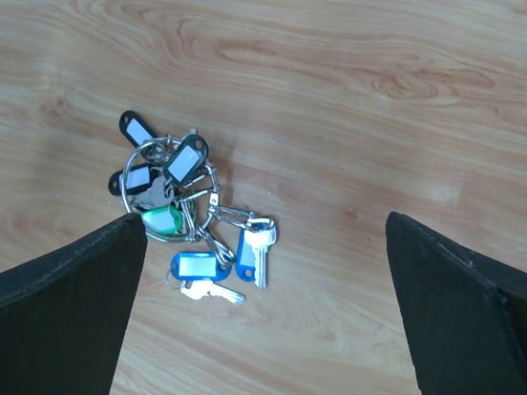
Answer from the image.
How far does the green tag sit from the gripper fingertips? 7.6in
Estimate the straight-line distance from the gripper tips to the blue-tagged key at pixel <195, 265>. 7.4in
